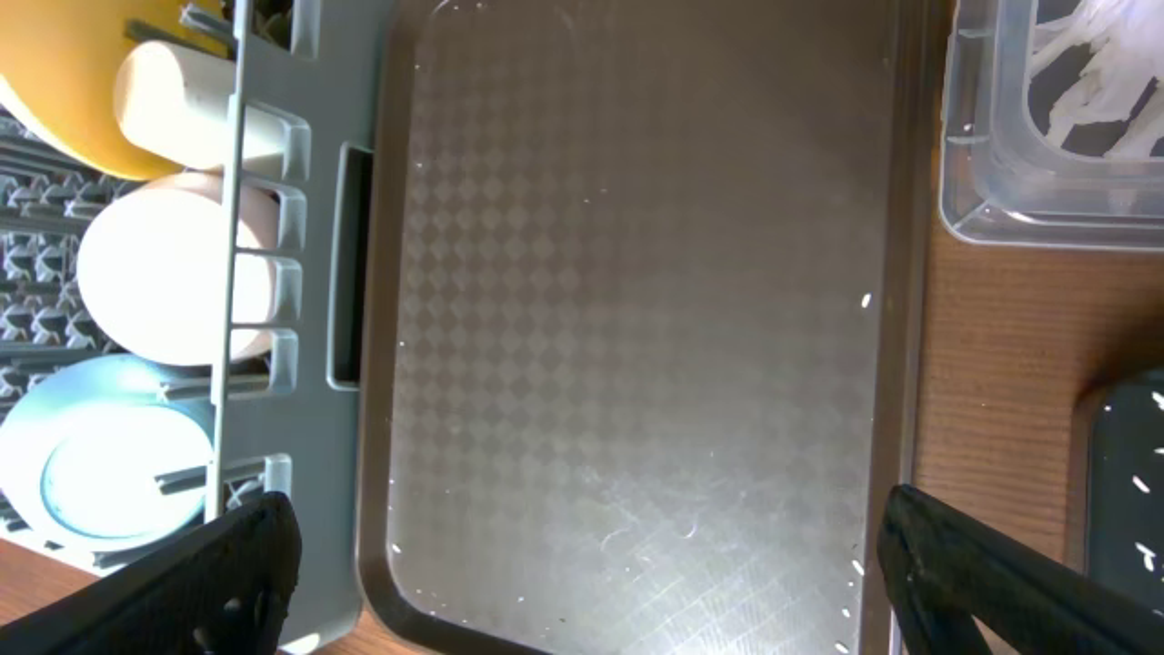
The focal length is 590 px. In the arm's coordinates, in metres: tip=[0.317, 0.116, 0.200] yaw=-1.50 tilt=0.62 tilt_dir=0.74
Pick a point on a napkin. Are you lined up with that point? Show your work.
Napkin: pixel (1092, 73)
Spot straight below the gripper: (753, 418)
Offset right in the picture ~ 0.126 m
Offset up in the picture ~ 0.136 m
Picture right, in the arm's axes = (cos(yaw), sin(yaw)) = (cos(-1.50), sin(-1.50)) = (0.071, -0.997)
Picture up, in the arm's axes = (-sin(yaw), cos(yaw)) = (0.997, 0.071)
Move = offset right * picture right + offset up * picture up = 0.126 * (0.071, -0.997) + 0.136 * (0.997, 0.071) = (0.145, -0.116) m
New position = tip + move = (0.317, 0.116) + (0.145, -0.116) = (0.462, 0.000) m
Distance to move = sqrt(0.145**2 + (-0.116)**2) = 0.186 m
Lined up (within 0.02 m)? 0.186 >= 0.02, so no
